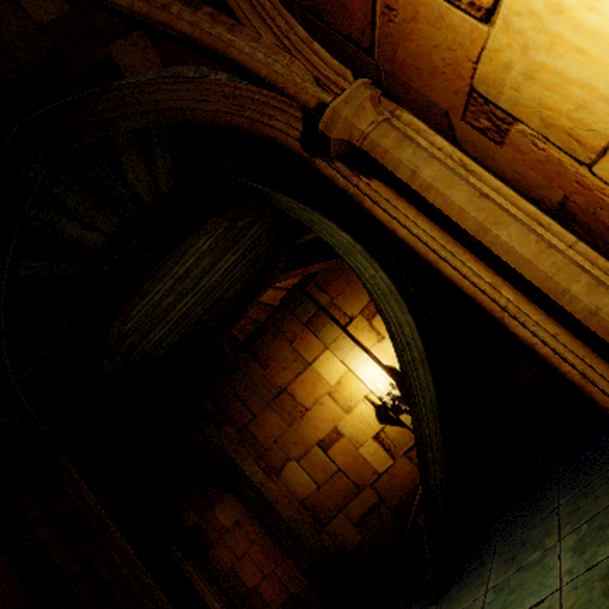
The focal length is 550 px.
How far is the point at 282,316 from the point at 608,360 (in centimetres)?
934

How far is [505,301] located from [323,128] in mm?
1449

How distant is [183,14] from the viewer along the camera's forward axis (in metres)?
3.46

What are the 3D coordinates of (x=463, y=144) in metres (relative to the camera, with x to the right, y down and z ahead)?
(0.84, -0.87, 3.19)

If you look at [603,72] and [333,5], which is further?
[333,5]

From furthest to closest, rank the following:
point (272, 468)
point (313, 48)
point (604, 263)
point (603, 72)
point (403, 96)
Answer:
point (272, 468), point (313, 48), point (403, 96), point (604, 263), point (603, 72)

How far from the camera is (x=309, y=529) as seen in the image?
10.6m

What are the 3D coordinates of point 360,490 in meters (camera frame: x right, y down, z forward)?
(1.04, 3.74, 11.15)

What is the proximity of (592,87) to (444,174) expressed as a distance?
0.96 metres

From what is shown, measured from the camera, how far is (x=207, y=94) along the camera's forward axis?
3.85 m

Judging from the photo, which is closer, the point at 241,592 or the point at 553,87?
the point at 553,87

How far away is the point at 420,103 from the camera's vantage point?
3.17 metres

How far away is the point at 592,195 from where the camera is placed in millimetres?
2705

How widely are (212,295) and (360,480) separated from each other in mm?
5225

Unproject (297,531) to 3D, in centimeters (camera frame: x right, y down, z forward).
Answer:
(-20, 433, 1039)

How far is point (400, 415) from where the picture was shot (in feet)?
36.8

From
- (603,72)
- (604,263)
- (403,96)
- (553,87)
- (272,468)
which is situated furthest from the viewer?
(272,468)

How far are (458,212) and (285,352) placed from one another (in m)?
9.15

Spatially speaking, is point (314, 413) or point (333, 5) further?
point (314, 413)

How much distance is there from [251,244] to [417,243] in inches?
198

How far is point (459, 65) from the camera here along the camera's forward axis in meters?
2.70

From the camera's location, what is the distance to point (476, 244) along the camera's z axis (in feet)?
10.4

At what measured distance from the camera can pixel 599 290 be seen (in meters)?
2.93
